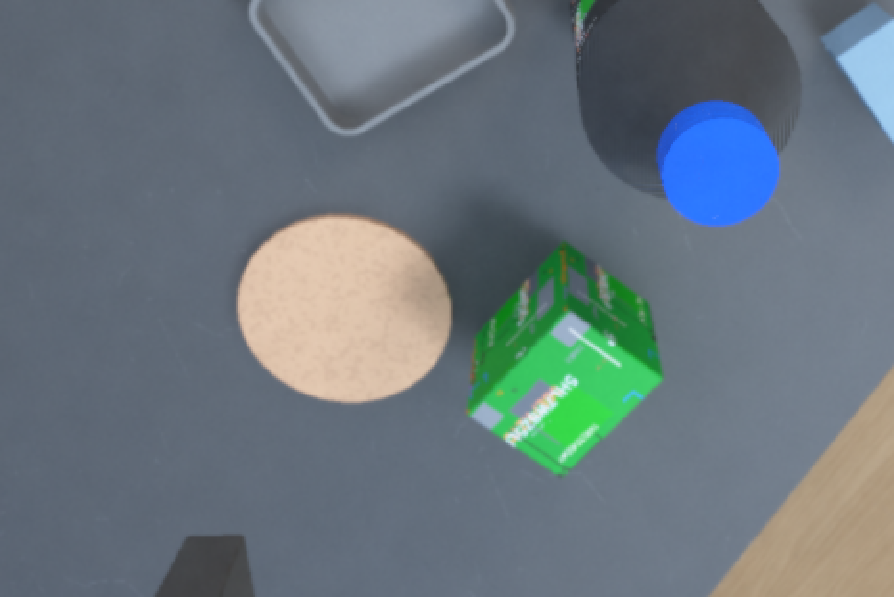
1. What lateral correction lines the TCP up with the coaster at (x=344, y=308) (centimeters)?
I'd say 10.4cm left.
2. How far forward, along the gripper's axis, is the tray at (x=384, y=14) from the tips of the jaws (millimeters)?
Approx. 331mm.
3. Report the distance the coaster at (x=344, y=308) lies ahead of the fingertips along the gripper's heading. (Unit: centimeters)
The coaster at (x=344, y=308) is 32.8cm ahead.
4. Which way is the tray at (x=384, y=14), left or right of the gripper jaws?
Going by the photo, left.
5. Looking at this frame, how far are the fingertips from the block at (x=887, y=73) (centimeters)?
33.8cm, roughly.
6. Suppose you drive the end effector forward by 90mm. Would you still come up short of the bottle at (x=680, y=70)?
Yep.
